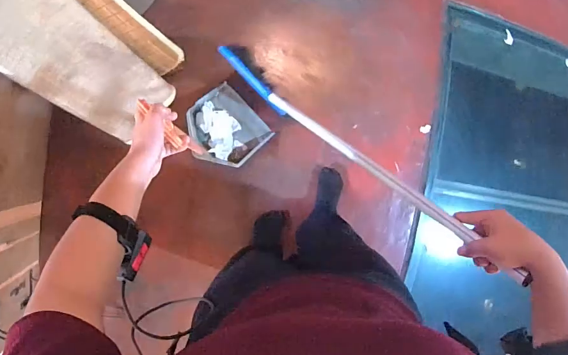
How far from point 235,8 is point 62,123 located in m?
0.81

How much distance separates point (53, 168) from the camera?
52.18 inches

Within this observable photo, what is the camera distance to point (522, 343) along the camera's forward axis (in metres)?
0.37

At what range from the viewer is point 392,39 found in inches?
54.10

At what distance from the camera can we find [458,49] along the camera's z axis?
130.5 cm

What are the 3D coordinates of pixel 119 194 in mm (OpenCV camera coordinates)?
(-189, 23, 426)

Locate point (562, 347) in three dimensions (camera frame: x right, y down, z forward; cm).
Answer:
(30.1, 19.5, 31.8)

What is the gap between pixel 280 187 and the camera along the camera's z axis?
128.2 cm

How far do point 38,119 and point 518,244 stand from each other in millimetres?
1390

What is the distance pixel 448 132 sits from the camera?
4.412 feet

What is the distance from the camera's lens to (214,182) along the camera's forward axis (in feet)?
4.22

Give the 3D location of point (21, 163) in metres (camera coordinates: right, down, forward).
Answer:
(-0.854, -0.021, 1.077)

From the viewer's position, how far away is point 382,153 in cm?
133.0

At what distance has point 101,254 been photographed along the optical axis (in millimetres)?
371
